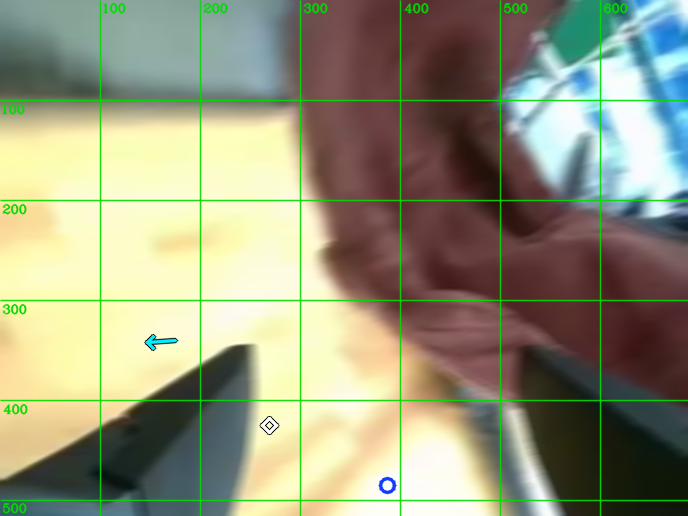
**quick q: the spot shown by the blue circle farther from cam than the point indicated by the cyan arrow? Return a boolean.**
True

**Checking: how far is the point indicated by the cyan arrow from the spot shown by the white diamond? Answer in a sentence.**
I'd say 13.2 centimetres.

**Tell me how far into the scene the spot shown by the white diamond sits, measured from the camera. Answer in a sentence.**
Its depth is about 49.2 centimetres.

